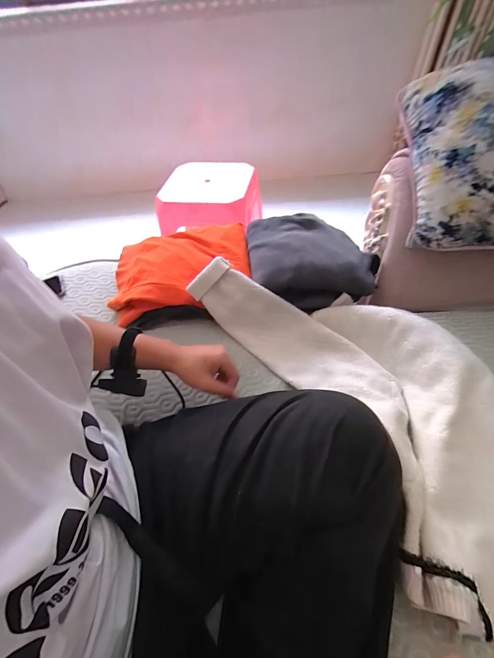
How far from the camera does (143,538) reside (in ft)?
1.066

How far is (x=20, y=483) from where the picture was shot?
19.3 centimetres

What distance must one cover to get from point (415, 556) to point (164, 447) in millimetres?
325

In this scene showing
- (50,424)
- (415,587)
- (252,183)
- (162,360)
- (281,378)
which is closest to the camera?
(50,424)

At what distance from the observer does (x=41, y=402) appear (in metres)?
0.221

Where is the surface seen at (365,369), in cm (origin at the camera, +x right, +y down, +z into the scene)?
(20.7, 7.1, 51.8)

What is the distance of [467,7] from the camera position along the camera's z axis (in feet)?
3.869

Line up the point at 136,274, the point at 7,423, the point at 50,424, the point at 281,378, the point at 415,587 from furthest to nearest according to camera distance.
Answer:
the point at 136,274, the point at 281,378, the point at 415,587, the point at 50,424, the point at 7,423

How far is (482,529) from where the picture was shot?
0.379 m

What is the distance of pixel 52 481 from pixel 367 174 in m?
2.376

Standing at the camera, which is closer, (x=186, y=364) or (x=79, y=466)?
(x=79, y=466)

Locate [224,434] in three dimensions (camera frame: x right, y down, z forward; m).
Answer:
(-0.028, 0.132, 0.368)

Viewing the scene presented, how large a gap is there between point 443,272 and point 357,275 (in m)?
0.213

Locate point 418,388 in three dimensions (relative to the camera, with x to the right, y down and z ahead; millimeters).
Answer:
(289, 101, 498)

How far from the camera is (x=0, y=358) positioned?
0.643ft

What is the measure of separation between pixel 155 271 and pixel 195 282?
9.9cm

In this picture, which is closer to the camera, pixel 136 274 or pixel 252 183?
pixel 136 274

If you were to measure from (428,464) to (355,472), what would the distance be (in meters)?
0.167

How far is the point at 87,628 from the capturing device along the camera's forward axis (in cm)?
25.2

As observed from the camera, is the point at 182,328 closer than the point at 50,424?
No

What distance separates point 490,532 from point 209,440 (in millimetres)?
381

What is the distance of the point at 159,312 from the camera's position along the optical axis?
2.052 feet

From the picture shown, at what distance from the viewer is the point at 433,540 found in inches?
13.49
